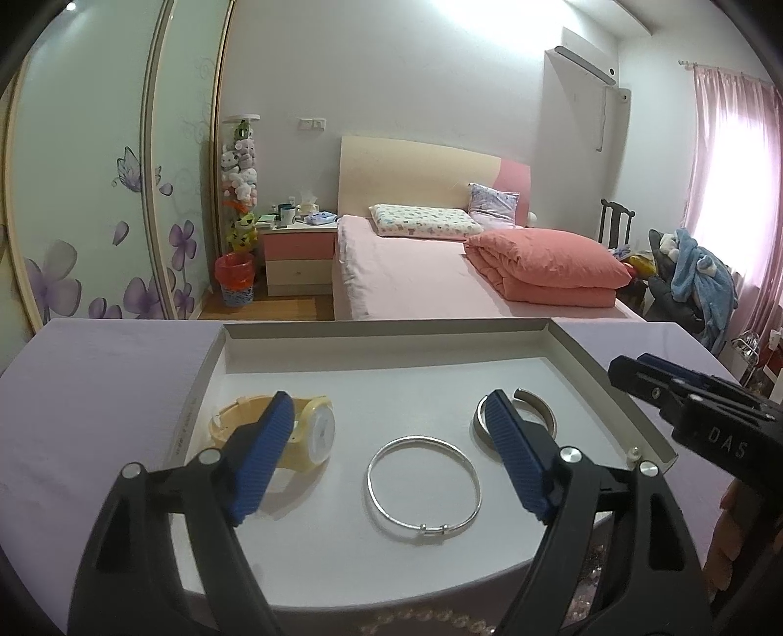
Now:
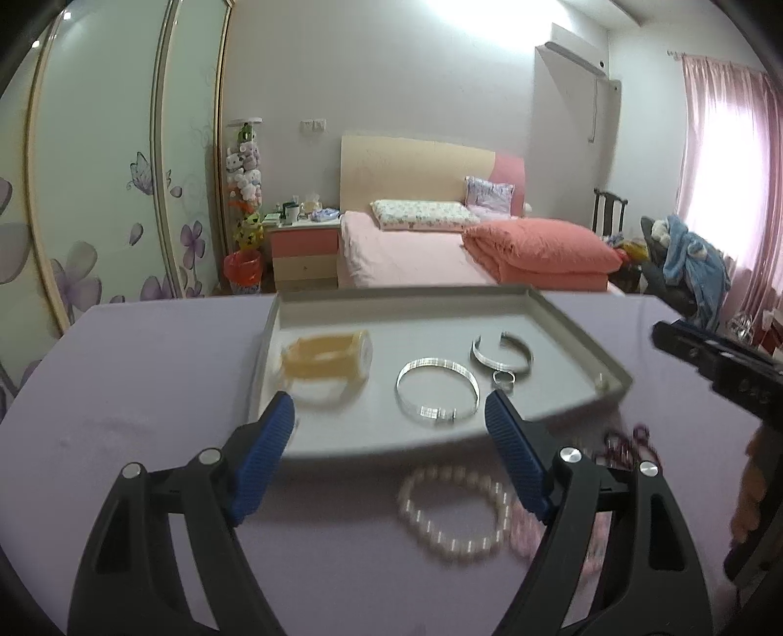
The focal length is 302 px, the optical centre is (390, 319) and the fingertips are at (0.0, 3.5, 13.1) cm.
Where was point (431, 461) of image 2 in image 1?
[402, 605]
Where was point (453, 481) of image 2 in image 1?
[435, 620]
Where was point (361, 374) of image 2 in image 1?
[315, 460]
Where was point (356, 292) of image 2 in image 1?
[325, 328]
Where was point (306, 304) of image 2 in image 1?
[260, 341]
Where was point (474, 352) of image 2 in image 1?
[479, 422]
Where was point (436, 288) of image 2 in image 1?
[431, 324]
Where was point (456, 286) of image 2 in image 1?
[456, 320]
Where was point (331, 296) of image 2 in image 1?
[293, 333]
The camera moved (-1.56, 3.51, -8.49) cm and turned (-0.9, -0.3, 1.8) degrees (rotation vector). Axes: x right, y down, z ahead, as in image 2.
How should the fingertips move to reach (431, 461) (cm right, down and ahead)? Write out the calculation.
Match in image 1: (402, 605)
Lens distortion: too large to triangulate
Depth by eye ≈ 17.4 cm
Right of the camera ≈ 2.6 cm
Down from the camera ≈ 8.9 cm
Offset = (right, down, depth) − fingertips = (2.6, 8.9, 17.4) − (0.0, 3.5, 13.1) = (2.6, 5.4, 4.3) cm
Between the fingers? no
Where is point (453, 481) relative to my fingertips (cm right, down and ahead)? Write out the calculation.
Match in image 1: (435, 620)
Lens distortion: too large to triangulate
Depth by eye ≈ 17.2 cm
Right of the camera ≈ 4.1 cm
Down from the camera ≈ 10.5 cm
Offset = (right, down, depth) − fingertips = (4.1, 10.5, 17.2) − (0.0, 3.5, 13.1) = (4.1, 7.0, 4.1) cm
Between the fingers? no
